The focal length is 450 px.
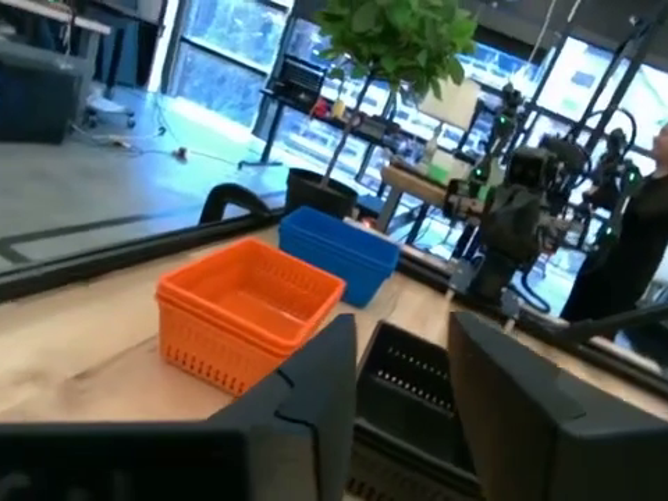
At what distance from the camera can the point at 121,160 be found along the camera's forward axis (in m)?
3.430

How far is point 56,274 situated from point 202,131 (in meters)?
4.996

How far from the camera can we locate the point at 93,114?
3.898 metres

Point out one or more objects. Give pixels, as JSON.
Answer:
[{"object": "person", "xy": [657, 209]}]

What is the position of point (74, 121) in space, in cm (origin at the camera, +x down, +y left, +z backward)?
(-97.8, 196.6, -353.0)

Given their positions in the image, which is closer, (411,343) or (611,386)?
(411,343)

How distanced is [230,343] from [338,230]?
1.153 feet

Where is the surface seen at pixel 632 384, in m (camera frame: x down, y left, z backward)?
(0.213, -0.472, -0.679)

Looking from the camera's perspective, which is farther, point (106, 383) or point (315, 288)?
point (315, 288)

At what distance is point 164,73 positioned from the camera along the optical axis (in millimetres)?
4998

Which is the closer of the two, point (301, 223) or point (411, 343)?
point (411, 343)

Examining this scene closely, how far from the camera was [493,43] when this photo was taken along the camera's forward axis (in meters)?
3.615

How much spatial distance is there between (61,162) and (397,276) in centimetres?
298.9

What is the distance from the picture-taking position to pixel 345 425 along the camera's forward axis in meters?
0.081

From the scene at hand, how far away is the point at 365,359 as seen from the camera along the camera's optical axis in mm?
352

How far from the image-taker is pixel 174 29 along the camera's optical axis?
4.868 meters

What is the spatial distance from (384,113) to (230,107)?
6.535ft

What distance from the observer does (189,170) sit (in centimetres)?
380.8
